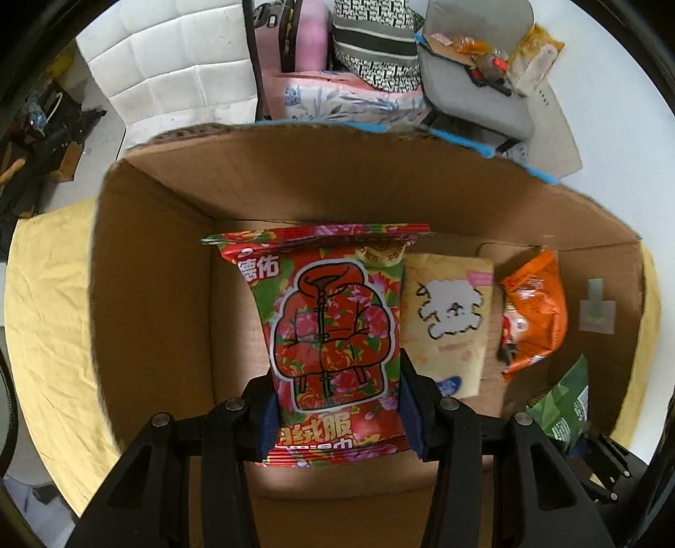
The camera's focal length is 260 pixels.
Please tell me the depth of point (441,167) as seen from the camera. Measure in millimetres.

roughly 85 millimetres

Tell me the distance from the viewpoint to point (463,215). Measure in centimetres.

roughly 13.8 centimetres

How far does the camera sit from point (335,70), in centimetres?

roughly 60.1 centimetres

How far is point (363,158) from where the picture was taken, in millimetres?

roughly 84 millimetres

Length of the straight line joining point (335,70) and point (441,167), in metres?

roughly 0.821 metres

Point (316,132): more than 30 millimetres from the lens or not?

yes

